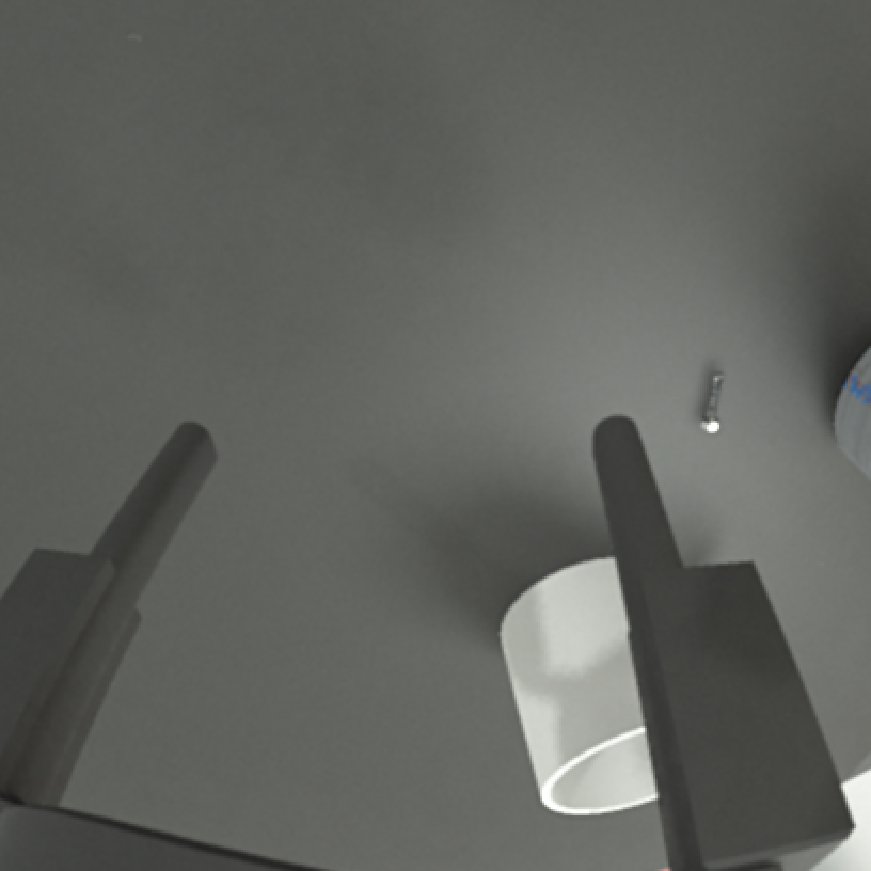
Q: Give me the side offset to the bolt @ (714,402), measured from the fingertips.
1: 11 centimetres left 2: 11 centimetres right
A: 2
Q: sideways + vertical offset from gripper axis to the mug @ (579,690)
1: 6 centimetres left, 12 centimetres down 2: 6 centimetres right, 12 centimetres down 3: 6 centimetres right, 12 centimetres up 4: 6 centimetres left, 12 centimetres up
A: 2
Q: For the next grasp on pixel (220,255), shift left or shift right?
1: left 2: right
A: 1
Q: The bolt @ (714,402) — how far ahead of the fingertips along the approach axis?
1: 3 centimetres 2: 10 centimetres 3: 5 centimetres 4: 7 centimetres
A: 4
